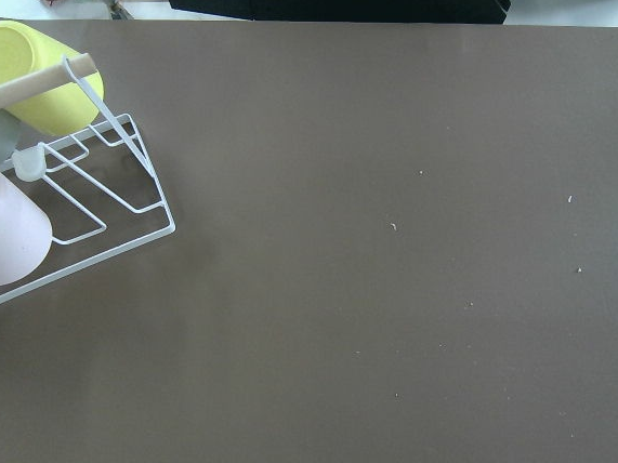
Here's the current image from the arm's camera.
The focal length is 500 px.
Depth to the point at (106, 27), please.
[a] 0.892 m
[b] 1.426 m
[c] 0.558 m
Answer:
c
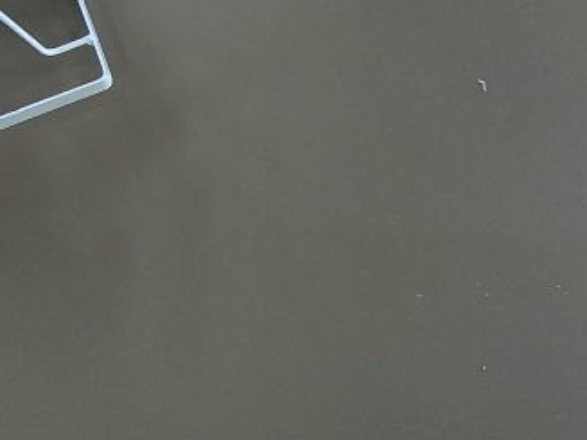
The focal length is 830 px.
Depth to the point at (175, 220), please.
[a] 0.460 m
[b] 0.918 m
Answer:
a
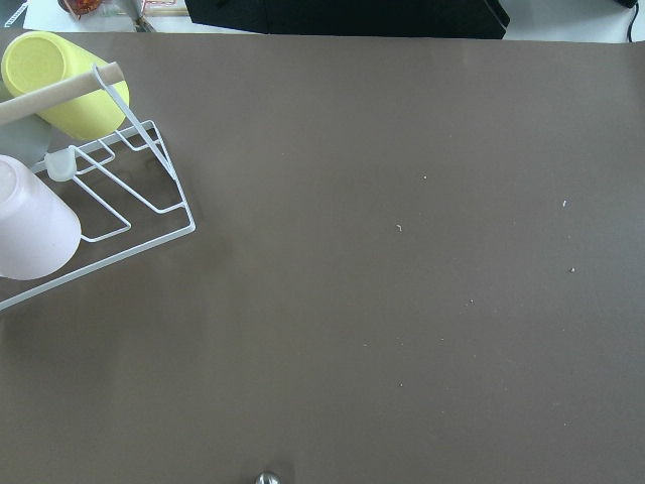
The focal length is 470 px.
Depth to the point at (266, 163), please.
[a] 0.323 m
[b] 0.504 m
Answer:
b
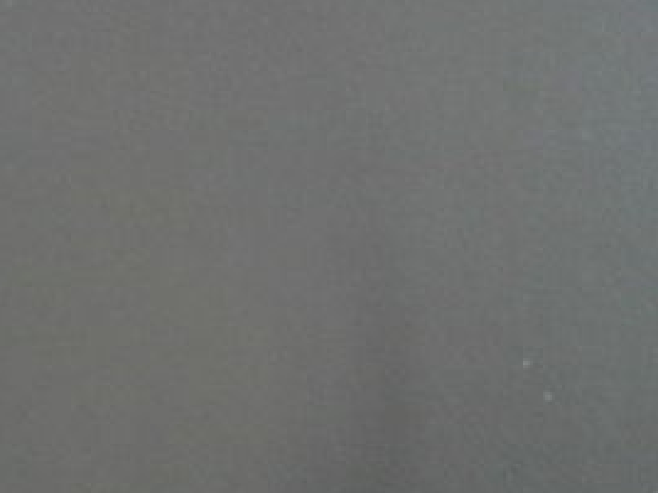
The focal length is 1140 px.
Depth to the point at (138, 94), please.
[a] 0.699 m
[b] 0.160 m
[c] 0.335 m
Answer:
b
